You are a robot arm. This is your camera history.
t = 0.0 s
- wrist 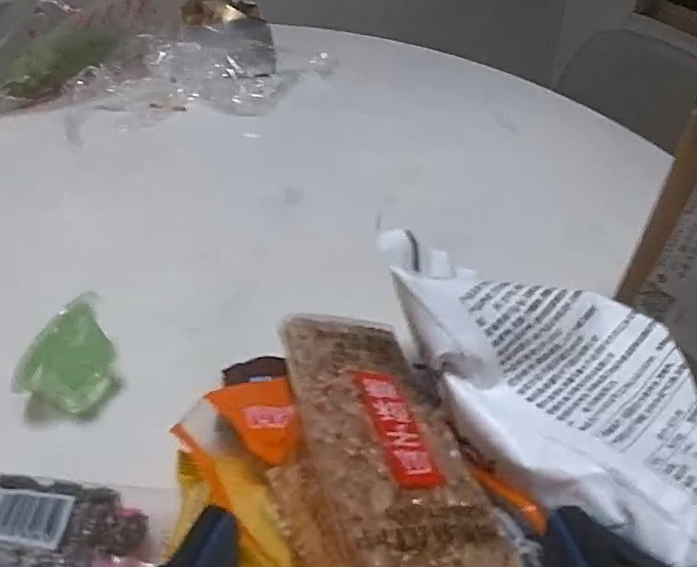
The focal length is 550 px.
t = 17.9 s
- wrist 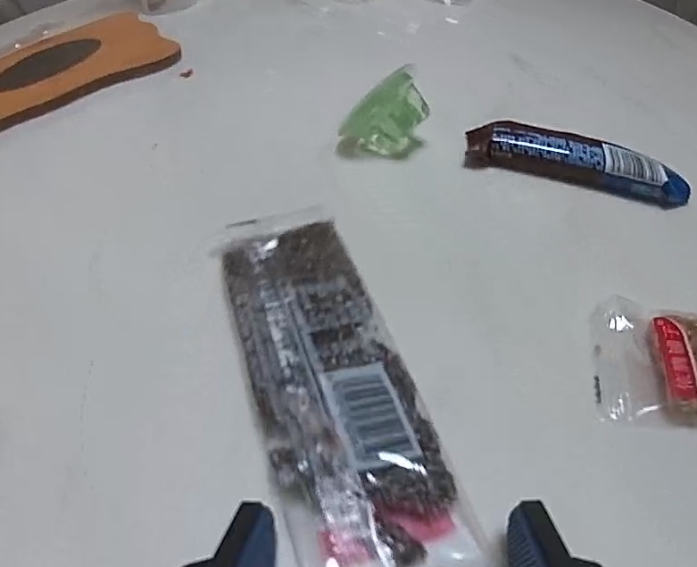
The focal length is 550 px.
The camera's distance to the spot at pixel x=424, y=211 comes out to 21.2cm.
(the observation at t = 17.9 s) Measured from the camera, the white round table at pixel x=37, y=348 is 16.4cm away.
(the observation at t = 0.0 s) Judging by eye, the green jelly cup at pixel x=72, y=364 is 16.9cm from the camera.
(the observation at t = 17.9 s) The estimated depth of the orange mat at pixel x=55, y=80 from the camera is 32.0cm.
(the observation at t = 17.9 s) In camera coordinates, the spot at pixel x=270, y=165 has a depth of 23.6cm.
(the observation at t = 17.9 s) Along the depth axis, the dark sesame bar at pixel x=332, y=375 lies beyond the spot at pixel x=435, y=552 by 3.7cm.
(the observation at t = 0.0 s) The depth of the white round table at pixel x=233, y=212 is 29.2cm.
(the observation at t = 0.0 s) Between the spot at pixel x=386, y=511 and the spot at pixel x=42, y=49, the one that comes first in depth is the spot at pixel x=386, y=511.
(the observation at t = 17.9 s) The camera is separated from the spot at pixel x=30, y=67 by 35.2cm.
